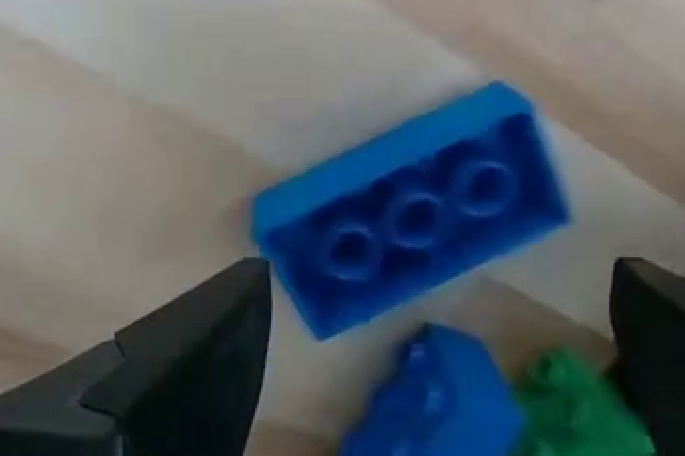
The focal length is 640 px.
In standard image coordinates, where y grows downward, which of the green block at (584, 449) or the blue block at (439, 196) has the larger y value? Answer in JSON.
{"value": "the green block"}

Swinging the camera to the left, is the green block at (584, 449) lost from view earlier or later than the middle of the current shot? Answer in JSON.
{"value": "earlier"}

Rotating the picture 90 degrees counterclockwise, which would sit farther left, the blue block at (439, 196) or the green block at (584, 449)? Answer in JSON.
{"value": "the blue block"}

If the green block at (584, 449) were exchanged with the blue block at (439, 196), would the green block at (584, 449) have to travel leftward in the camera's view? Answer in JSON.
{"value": "yes"}

